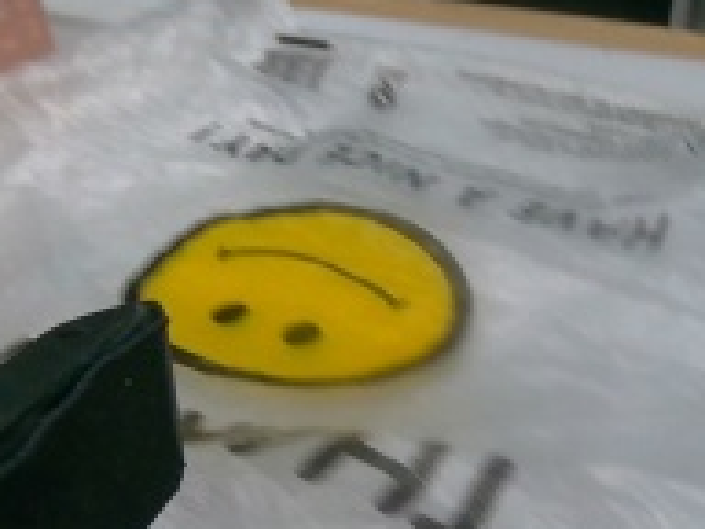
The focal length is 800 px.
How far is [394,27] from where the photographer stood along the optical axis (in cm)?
48.7

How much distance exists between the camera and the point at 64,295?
29.0 centimetres

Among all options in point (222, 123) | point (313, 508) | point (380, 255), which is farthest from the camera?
point (222, 123)

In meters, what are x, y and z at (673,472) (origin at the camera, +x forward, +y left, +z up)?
(0.196, -0.084, -0.054)

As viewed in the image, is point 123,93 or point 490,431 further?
point 123,93

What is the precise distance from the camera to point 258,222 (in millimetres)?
307

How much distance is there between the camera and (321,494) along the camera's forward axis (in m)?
0.207

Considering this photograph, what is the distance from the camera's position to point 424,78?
1.214 ft

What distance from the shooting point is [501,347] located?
0.794ft

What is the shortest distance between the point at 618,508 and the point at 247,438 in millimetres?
102

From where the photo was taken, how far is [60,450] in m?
0.071

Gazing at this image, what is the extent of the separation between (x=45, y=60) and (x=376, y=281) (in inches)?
8.02

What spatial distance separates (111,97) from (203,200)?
9.2 cm

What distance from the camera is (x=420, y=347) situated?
243mm

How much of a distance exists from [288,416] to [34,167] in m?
0.192

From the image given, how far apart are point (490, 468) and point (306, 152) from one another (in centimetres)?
18.1

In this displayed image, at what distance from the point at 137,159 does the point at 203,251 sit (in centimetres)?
8.2

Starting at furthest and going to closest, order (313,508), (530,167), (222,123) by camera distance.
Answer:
(222,123) → (530,167) → (313,508)

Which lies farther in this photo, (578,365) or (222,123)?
(222,123)

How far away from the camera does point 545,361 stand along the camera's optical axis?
23.4 centimetres

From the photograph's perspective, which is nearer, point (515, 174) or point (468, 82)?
point (515, 174)

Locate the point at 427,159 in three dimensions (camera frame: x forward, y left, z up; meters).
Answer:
(0.332, -0.032, 0.043)

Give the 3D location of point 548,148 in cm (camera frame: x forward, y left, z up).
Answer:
(33.0, -8.3, 4.9)
